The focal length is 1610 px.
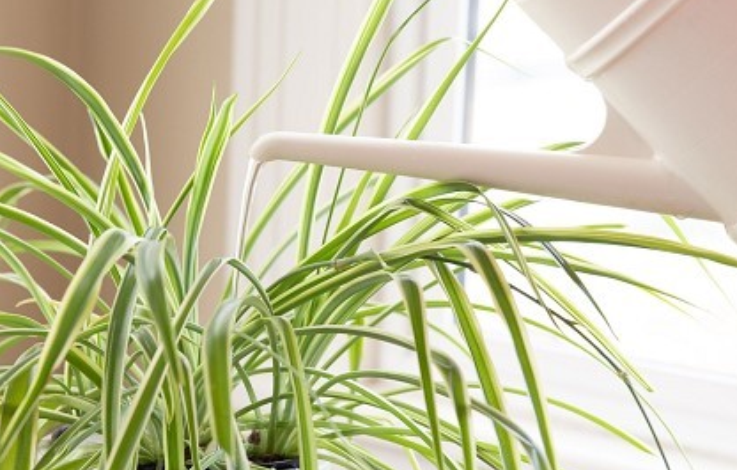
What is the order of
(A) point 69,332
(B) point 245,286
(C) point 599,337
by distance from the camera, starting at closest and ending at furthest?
1. (A) point 69,332
2. (C) point 599,337
3. (B) point 245,286

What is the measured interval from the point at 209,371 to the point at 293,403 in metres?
0.23

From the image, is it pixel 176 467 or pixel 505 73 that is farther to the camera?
pixel 505 73

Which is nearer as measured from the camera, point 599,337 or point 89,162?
point 599,337

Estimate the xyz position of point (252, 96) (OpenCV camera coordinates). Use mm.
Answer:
(-102, -122, 1422)

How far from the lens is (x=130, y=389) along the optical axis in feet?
2.98

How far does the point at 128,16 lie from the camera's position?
1.54 meters

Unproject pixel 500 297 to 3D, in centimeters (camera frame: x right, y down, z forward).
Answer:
(6, 3, 73)

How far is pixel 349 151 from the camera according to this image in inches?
32.0

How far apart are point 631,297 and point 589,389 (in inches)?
3.3

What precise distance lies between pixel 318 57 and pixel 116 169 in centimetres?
48

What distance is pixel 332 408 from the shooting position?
0.92 meters

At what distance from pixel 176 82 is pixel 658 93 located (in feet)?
2.72

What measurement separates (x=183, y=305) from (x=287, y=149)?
0.35 ft

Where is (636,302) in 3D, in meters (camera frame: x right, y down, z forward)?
(0.22, 0.06, 1.36)

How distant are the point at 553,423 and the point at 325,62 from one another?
0.36m

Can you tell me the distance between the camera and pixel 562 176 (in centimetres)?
78

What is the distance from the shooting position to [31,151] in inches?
59.2

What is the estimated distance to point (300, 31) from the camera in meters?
1.40

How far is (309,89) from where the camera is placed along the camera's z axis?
1.39 m

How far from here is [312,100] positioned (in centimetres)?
139

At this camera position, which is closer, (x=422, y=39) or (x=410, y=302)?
(x=410, y=302)

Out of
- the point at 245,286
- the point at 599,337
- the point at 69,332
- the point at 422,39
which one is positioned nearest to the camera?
the point at 69,332
